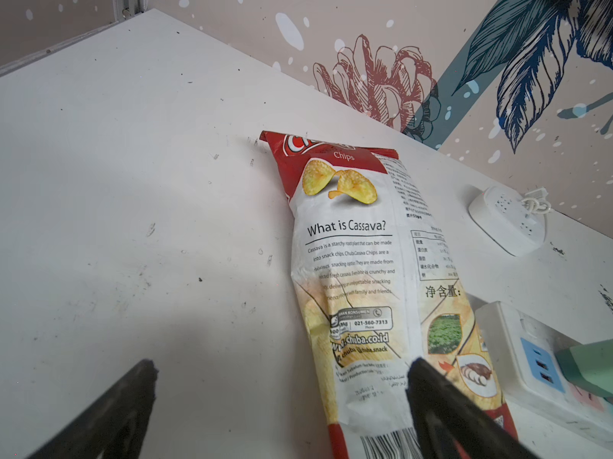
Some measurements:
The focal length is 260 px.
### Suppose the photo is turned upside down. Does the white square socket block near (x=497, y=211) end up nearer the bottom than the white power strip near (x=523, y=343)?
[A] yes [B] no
A

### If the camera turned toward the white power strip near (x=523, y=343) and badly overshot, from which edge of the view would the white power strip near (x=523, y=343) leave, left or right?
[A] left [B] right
A

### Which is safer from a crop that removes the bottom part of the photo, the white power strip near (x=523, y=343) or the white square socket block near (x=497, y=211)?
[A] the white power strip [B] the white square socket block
B

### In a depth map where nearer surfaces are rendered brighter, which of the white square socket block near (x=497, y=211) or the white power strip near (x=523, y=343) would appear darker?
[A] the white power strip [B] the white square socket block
B

